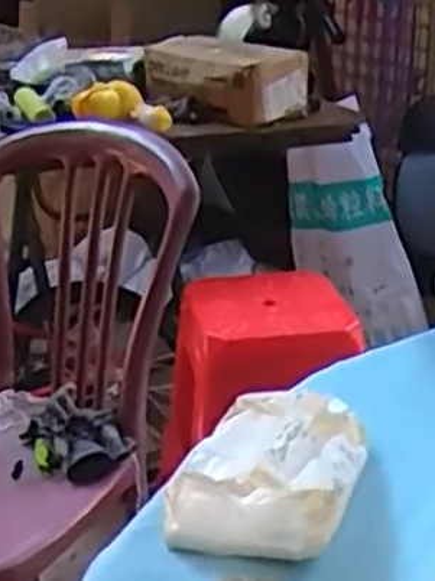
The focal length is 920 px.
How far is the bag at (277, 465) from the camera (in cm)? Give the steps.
Opposite edges: (167, 481), (357, 481)
Real span ≈ 11.8 cm
Span in the image = 357 - 167 = 190 px
Distance = focal length * real span / span in the image = 920 * 11.8 / 190 = 57.1 cm
